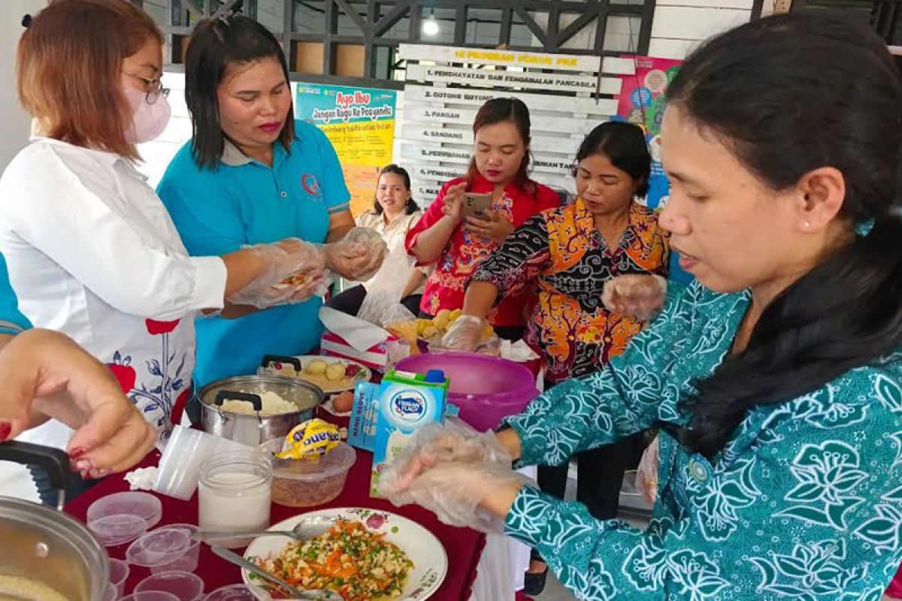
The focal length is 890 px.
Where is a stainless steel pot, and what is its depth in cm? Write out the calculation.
Location: (252, 394)
Edge pixels: (200, 412), (325, 397)
Apparent size = sqrt((325 - 200)^2 + (412 - 397)^2) = 126 px
Real size ≈ 19.9 cm
Depth = focal length * real size / apparent size = 890 * 19.9 / 126 = 140.6 cm
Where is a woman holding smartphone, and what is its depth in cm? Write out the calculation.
Location: (482, 215)
Edge pixels: (456, 307), (514, 98)
Apparent size = sqrt((514 - 456)^2 + (307 - 98)^2) = 217 px
Real size ≈ 63.9 cm
Depth = focal length * real size / apparent size = 890 * 63.9 / 217 = 262.1 cm
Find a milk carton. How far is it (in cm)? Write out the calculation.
Location: (404, 415)
Edge pixels: (370, 493), (431, 369)
Apparent size = sqrt((431 - 370)^2 + (493 - 369)^2) = 138 px
Real size ≈ 21.4 cm
Depth = focal length * real size / apparent size = 890 * 21.4 / 138 = 138.0 cm
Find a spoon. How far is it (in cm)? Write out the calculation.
Location: (296, 533)
Edge pixels: (191, 539), (334, 523)
Apparent size = sqrt((334 - 191)^2 + (539 - 523)^2) = 144 px
Real size ≈ 20.1 cm
Depth = focal length * real size / apparent size = 890 * 20.1 / 144 = 124.2 cm
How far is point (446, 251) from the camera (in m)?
2.687
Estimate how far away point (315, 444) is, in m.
1.316
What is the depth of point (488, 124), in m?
2.597
